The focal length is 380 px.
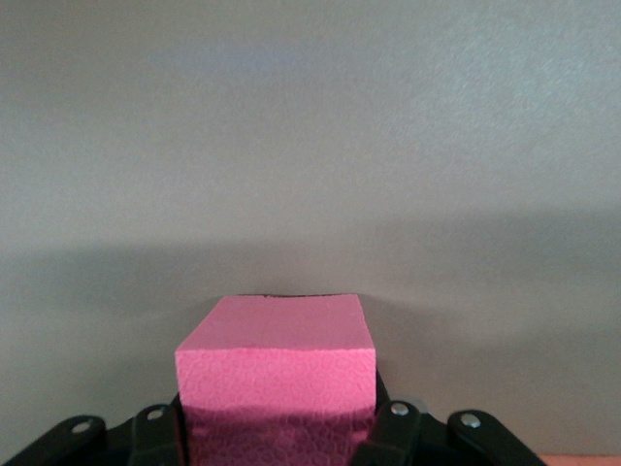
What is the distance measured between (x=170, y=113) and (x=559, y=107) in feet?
0.553

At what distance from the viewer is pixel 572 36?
15.2cm

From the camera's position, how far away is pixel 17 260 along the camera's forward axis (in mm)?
185

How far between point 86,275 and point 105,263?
0.039 ft

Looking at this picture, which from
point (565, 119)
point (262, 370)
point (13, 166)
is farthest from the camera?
point (13, 166)

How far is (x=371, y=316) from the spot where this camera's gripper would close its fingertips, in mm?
45

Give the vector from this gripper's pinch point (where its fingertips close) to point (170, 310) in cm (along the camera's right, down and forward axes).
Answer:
(-5.9, -2.3, 1.9)

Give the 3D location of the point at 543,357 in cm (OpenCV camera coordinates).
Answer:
(10.7, 5.7, 17.3)

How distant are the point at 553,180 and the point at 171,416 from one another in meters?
0.173

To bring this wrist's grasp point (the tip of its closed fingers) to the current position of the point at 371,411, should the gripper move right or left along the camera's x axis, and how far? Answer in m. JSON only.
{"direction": "right", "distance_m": 0.029}

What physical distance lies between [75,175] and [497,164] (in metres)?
0.193

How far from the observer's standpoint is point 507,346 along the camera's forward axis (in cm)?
17.3

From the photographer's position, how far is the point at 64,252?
7.18 inches

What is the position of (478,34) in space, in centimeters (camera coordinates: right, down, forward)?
(6.9, -8.3, 15.4)

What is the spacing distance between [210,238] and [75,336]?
3.51 inches

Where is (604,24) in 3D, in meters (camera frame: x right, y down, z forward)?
(0.117, -0.085, 0.151)

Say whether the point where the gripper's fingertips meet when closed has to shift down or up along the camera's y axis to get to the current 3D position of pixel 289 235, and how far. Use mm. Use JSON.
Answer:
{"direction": "up", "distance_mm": 59}

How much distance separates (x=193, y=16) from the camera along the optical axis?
161mm

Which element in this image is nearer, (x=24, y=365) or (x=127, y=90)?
(x=127, y=90)

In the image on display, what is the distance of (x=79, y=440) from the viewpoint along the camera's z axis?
0.322ft

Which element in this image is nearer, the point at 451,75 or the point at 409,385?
the point at 451,75

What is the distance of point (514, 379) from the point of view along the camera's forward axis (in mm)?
176

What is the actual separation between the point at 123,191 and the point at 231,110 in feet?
0.210

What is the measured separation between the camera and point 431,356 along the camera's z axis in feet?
0.580

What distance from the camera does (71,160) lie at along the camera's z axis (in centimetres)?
17.5

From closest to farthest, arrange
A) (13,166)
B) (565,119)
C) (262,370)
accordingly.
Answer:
1. (262,370)
2. (565,119)
3. (13,166)

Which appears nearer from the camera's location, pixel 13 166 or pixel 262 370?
pixel 262 370
